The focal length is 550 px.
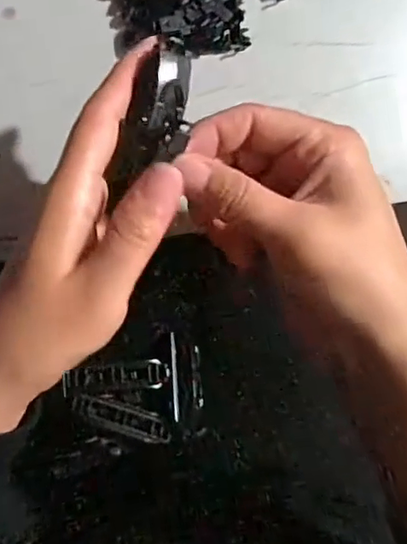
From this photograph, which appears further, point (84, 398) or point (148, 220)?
point (84, 398)

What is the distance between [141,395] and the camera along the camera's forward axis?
426 millimetres

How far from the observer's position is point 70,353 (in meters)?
0.203

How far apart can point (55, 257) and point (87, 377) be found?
0.779ft

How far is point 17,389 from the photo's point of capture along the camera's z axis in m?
0.204

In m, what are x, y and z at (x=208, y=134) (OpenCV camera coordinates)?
(0.002, -0.056, 0.220)

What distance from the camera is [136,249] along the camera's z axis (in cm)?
19.7

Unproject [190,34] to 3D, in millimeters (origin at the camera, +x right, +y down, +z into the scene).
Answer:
(-7, -127, 284)

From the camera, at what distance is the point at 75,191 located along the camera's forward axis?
20.2 cm

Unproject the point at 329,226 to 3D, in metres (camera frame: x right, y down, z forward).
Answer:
(0.044, -0.018, 0.210)

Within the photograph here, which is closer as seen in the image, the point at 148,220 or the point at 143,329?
the point at 148,220

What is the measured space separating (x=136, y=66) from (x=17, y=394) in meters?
0.135

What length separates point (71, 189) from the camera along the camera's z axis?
7.97 inches

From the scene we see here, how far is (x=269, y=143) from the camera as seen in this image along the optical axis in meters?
0.222

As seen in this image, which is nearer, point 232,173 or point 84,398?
point 232,173

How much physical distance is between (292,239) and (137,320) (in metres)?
0.239

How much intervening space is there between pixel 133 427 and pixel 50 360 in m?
0.234

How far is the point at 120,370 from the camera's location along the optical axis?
425 mm

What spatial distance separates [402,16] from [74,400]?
343mm

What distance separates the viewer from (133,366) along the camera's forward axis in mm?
427

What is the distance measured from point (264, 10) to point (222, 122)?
4.92 inches
